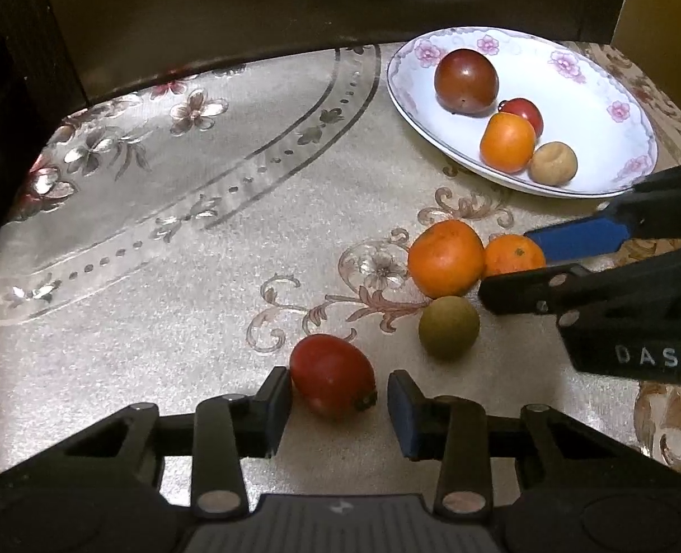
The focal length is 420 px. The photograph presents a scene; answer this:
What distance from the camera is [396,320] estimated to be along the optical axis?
0.18m

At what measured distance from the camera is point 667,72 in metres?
0.58

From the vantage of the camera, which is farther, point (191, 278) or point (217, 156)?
point (217, 156)

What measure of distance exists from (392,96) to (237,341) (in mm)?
156

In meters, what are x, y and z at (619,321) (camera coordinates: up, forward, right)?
(-0.013, 0.099, 0.079)

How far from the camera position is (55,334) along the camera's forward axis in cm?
17.4

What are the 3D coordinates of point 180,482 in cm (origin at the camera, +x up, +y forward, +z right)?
(-8.1, 14.1, -6.3)

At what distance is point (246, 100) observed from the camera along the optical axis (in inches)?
10.55

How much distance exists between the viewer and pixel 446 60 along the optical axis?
228mm

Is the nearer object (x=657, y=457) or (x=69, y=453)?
(x=69, y=453)

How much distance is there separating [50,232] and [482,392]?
10.01 inches

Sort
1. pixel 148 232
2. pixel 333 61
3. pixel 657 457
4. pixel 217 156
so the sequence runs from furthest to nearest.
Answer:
pixel 333 61
pixel 217 156
pixel 148 232
pixel 657 457

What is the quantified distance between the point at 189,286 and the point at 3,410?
0.393 ft

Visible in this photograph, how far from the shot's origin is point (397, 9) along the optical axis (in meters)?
0.28

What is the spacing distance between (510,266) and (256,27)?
0.25m

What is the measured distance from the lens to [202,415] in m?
0.09

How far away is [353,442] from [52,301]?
0.556 ft

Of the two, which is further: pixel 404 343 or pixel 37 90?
pixel 37 90

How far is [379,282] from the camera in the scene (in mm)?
194

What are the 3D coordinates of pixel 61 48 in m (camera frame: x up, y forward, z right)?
(0.175, 0.229, -0.213)

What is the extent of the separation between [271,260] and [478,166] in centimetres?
11.2

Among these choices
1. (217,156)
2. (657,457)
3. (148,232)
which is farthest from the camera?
(217,156)

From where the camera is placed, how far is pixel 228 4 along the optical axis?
24.6cm
